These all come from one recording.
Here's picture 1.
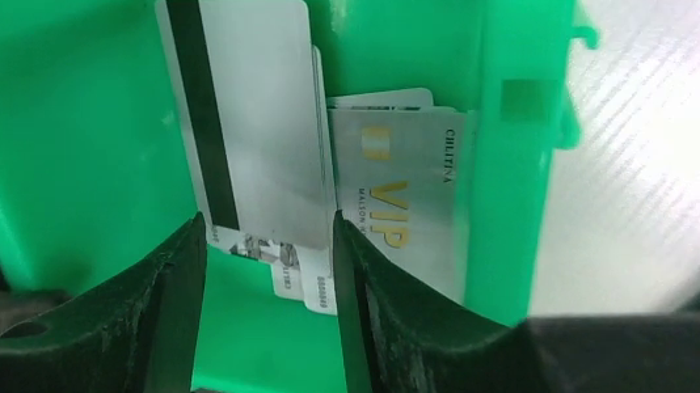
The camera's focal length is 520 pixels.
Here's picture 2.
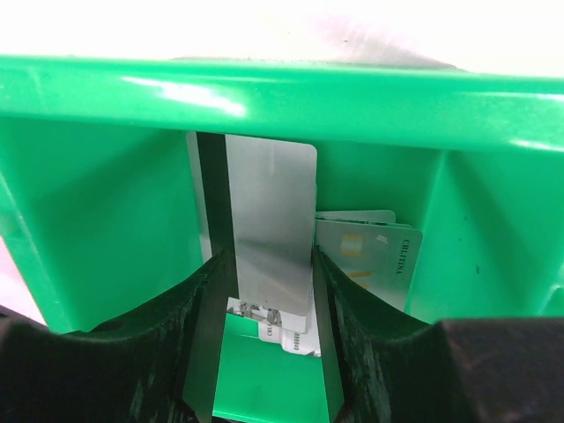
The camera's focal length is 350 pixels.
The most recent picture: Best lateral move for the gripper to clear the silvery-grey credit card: left.
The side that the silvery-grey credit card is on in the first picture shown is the left.
